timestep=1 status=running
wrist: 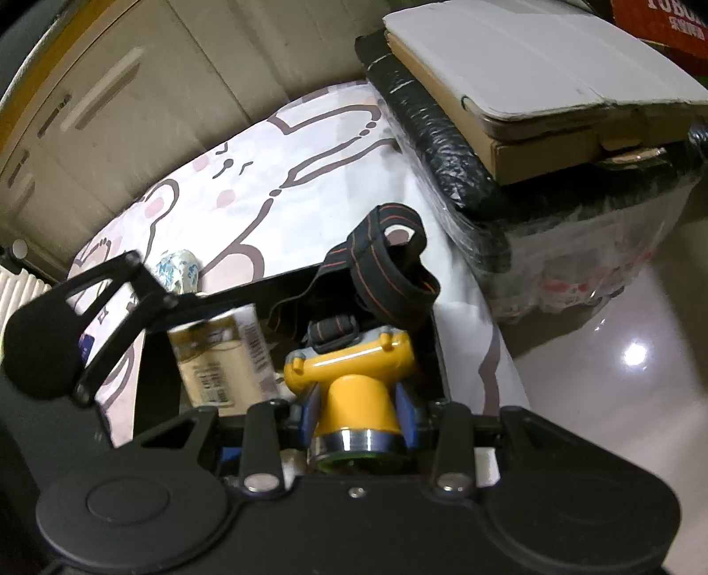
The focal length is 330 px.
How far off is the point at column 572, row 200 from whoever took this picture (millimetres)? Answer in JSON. {"estimate_mm": 148}
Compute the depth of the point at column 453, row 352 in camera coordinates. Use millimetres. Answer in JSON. {"estimate_mm": 200}
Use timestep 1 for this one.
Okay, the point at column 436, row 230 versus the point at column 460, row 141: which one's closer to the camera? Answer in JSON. {"estimate": "point at column 460, row 141"}
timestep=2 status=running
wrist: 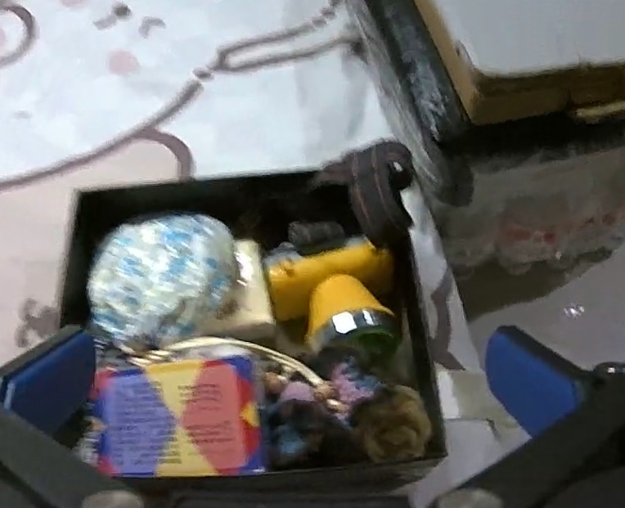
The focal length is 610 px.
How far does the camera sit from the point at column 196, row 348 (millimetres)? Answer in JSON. {"estimate_mm": 307}
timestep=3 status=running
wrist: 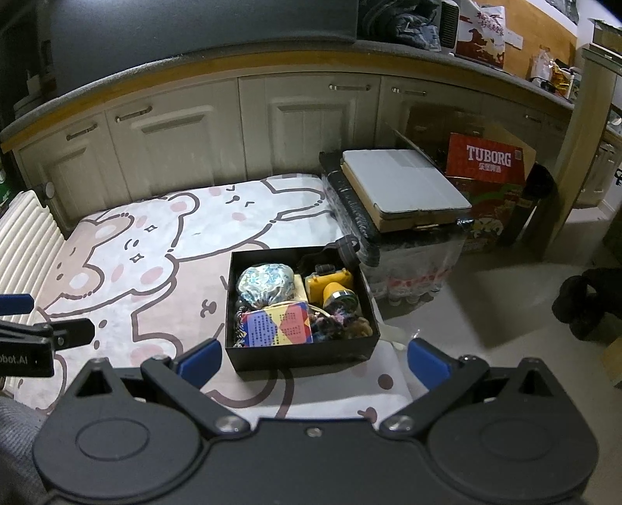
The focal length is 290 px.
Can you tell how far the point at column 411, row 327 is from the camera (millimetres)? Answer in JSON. {"estimate_mm": 590}
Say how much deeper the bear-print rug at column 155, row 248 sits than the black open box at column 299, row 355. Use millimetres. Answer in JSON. {"estimate_mm": 155}
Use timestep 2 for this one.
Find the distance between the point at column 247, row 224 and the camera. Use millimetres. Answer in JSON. {"estimate_mm": 350}
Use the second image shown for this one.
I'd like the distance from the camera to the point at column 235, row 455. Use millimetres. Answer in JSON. {"estimate_mm": 274}
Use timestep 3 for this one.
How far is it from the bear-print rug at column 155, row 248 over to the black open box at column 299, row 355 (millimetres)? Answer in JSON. {"estimate_mm": 362}
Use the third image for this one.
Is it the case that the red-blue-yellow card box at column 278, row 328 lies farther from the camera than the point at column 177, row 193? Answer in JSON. {"estimate": false}
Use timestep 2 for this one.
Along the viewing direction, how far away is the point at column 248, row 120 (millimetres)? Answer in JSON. {"estimate_mm": 441}
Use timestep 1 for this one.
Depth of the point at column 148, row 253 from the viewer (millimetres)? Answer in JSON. {"estimate_mm": 356}
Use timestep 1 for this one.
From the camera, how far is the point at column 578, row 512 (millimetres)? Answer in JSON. {"estimate_mm": 40}
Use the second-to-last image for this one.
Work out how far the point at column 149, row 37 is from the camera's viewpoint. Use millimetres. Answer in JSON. {"estimate_mm": 487}
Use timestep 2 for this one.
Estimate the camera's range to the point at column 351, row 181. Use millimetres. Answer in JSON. {"estimate_mm": 313}
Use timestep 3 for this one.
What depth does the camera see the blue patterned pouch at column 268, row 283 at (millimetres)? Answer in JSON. {"estimate_mm": 402}
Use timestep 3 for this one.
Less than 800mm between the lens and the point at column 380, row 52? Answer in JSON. {"estimate": true}
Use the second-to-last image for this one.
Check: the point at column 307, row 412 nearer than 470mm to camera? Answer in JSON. {"estimate": true}
